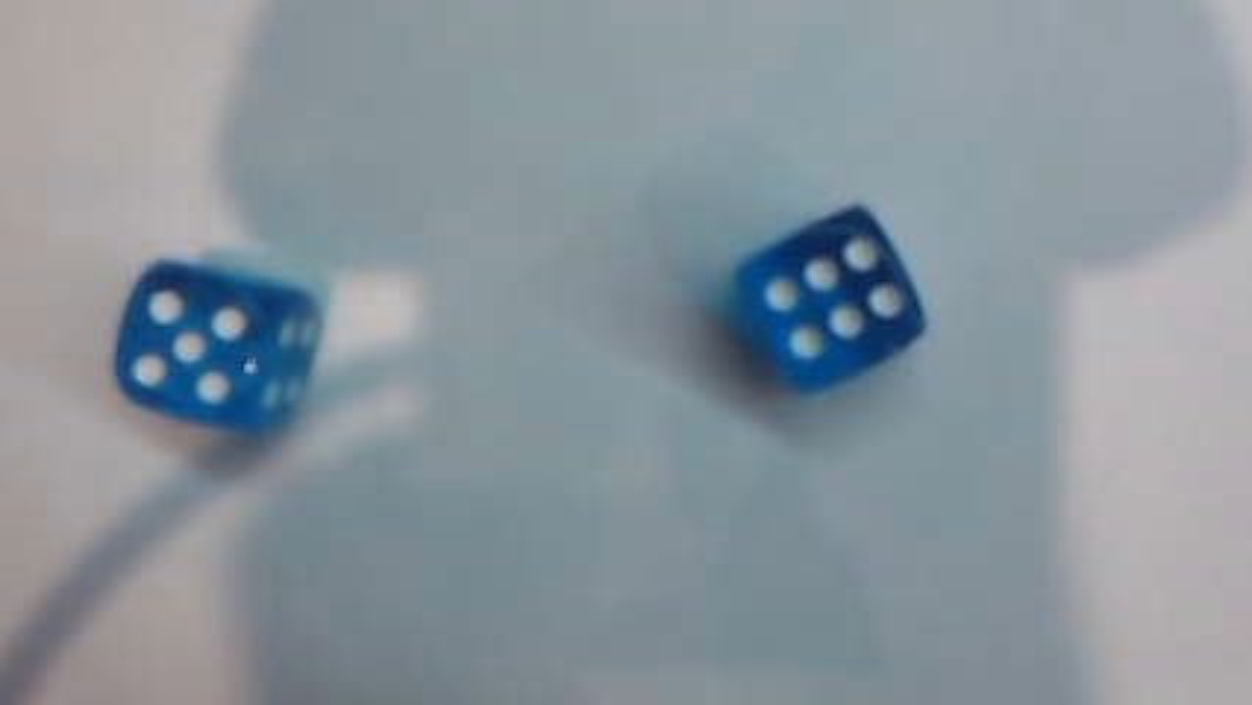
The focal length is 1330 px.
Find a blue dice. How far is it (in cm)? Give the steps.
Pixel: (824, 301)
Edge pixels: (752, 343), (899, 263)
Apparent span = sqrt((899 - 752)**2 + (343 - 263)**2) = 167 px
Real span ~ 1.3 cm
Depth = focal length * real span / apparent span = 1330 * 1.3 / 167 = 10.4 cm
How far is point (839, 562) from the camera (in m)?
0.11
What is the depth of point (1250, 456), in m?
0.11
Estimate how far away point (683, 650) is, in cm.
11.2
